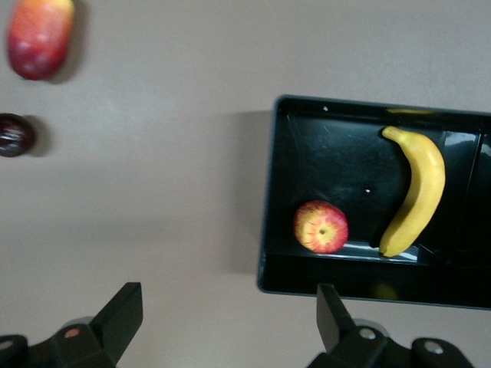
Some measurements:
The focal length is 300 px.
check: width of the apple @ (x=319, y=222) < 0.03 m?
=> no
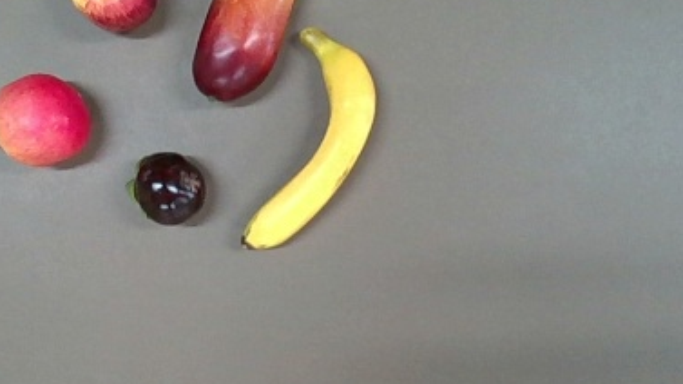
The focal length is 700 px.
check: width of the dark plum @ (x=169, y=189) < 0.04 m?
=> no
